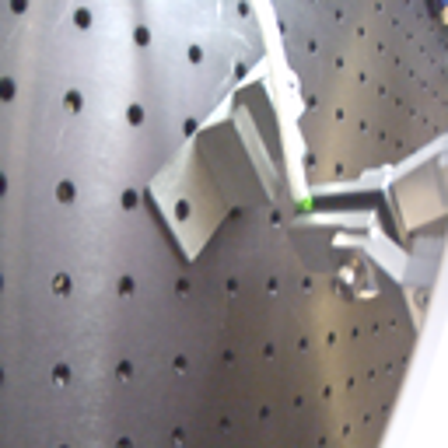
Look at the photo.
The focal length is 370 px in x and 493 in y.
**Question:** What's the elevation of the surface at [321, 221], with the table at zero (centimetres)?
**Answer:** ~5.0 centimeters.

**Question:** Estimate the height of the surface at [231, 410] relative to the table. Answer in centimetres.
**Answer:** ~0.0 centimeters.

